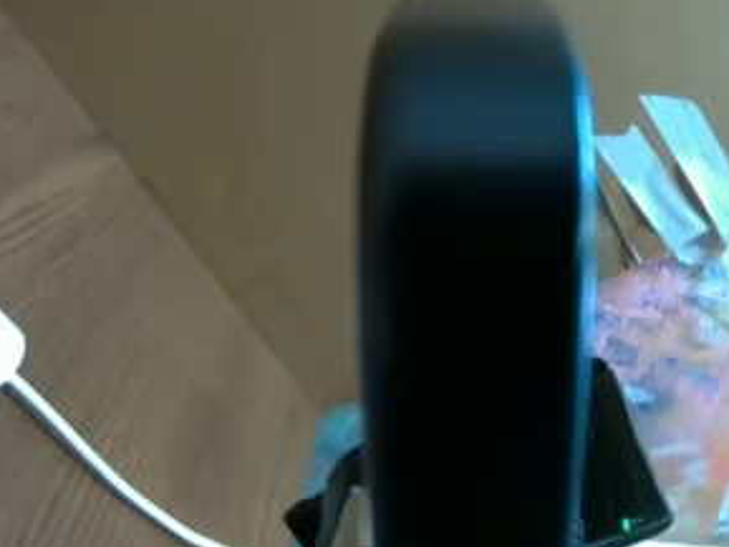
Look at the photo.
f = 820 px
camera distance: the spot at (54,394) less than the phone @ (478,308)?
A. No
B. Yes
A. No
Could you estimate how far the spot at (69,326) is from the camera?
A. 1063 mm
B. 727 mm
B. 727 mm
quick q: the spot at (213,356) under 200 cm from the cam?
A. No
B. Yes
B. Yes
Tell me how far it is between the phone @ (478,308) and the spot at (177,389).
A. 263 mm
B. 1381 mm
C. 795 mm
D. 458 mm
C. 795 mm
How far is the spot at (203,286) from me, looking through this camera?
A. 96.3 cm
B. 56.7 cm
A. 96.3 cm
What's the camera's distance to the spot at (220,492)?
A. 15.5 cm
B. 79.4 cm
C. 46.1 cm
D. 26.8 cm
B. 79.4 cm
